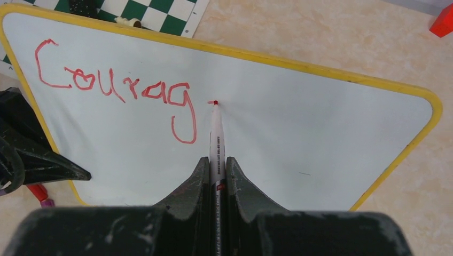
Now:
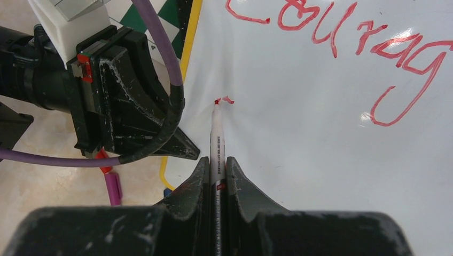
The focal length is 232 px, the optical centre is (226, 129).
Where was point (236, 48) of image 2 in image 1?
[64, 104]
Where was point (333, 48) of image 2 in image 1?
[119, 97]
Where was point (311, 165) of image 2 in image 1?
[166, 177]
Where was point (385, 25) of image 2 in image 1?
[138, 79]
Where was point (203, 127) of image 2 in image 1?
[81, 158]
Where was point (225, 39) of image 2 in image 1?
[55, 100]
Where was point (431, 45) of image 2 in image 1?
[174, 87]
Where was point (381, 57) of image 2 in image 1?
[151, 98]
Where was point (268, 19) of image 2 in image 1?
[70, 85]
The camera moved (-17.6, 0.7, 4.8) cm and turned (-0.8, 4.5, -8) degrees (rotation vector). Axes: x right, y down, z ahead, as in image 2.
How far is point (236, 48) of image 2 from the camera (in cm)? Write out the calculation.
Match in image 1: (64, 104)
Lens distortion: small
Without the rotation = (64, 104) rotated by (0.8, -4.5, 8) degrees = (41, 74)
Disparity in x = 41 - 236 = -195 px
Pixels from centre = 41 - 226 = -185 px
Depth = (focal length * move right - pixels from centre * move ahead) / disparity = (232 * (-17.6) - (-185) * 4.8) / (-195) = (-4083.2 - (-888)) / (-195) = -3195.2 / (-195) = 16.4 cm
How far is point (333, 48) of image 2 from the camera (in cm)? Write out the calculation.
Match in image 1: (119, 97)
Lens distortion: small
Without the rotation = (119, 97) rotated by (0.8, -4.5, 8) degrees = (102, 76)
Disparity in x = 102 - 333 = -231 px
Pixels from centre = 102 - 226 = -124 px
Depth = (focal length * move right - pixels from centre * move ahead) / disparity = (232 * (-17.6) - (-124) * 4.8) / (-231) = (-4083.2 - (-595.2)) / (-231) = -3488 / (-231) = 15.1 cm
